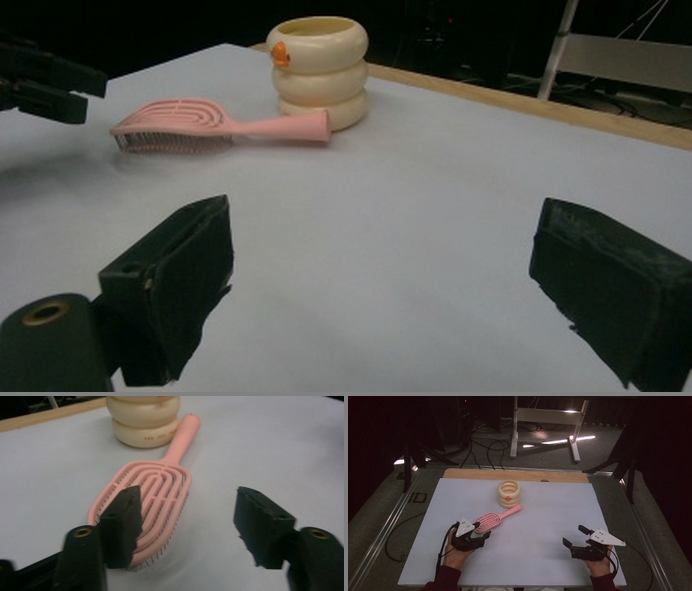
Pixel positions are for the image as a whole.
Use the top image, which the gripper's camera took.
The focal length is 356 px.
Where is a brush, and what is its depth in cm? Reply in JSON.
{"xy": [188, 123], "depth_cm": 34.9}
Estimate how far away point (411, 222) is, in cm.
26.6
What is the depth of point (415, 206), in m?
0.280
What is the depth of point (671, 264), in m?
0.060
